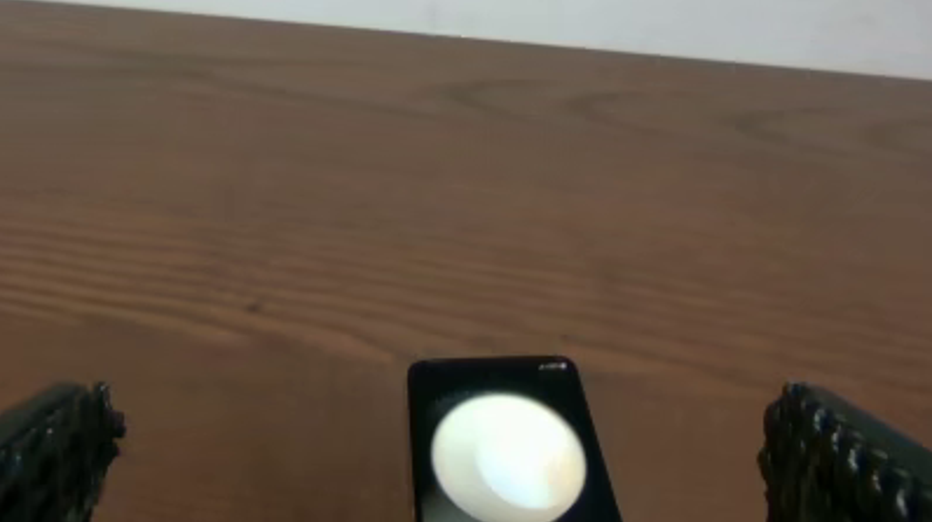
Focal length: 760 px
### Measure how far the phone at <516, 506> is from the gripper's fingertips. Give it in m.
about 0.184 metres

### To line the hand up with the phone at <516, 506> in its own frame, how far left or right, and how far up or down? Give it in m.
right: 0.026 metres, down: 0.147 metres

